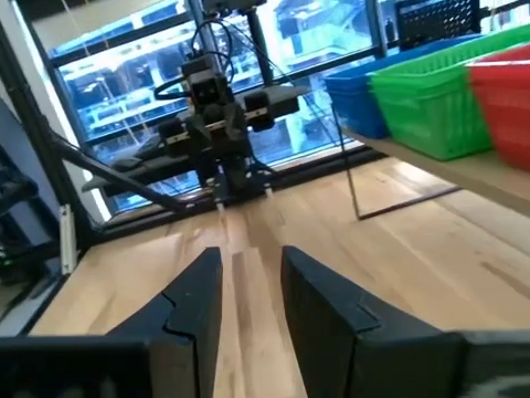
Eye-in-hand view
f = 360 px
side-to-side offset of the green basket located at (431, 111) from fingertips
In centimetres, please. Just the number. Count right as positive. 14.6
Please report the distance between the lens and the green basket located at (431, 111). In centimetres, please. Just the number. 26.3
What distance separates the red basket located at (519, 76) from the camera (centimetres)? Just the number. 19.4
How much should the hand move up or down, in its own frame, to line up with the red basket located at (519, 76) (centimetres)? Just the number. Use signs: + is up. 5.1
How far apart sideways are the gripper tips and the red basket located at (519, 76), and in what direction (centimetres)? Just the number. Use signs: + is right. 15.3
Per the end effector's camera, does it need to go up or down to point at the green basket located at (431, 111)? up
